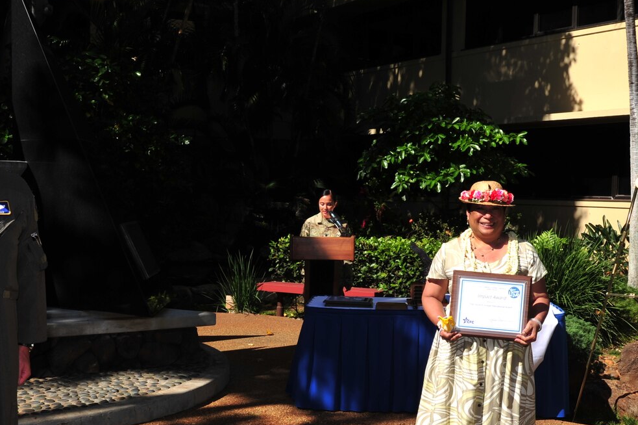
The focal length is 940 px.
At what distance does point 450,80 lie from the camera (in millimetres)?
19937

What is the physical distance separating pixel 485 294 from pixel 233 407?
3456 millimetres

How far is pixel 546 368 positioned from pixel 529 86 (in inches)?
435

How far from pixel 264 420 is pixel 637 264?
7.39 m

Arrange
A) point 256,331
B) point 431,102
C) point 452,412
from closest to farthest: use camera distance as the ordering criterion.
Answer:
point 452,412 → point 256,331 → point 431,102

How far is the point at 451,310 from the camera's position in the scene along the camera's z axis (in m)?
5.03

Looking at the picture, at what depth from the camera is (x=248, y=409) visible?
773 cm

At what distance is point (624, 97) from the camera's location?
1600 cm

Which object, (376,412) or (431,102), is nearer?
(376,412)

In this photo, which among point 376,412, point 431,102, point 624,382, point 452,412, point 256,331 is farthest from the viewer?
point 431,102

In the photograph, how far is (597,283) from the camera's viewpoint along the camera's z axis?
11.6 meters

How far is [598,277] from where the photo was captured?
11.8 m

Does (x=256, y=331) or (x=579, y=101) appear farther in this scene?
(x=579, y=101)

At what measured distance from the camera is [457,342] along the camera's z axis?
5.10 metres

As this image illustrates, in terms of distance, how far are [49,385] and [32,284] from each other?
429 cm

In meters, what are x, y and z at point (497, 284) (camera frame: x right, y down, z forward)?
(0.95, 0.39, 4.98)

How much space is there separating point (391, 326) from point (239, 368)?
2482 millimetres

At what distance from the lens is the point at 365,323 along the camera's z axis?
771 cm

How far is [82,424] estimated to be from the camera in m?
6.84

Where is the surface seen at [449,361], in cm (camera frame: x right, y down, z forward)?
(72, 82, 510)

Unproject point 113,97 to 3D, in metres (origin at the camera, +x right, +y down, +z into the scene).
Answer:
(-2.93, -1.62, 13.66)

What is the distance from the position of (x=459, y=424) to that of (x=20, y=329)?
2.38m

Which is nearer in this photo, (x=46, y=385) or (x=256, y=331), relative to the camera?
(x=46, y=385)
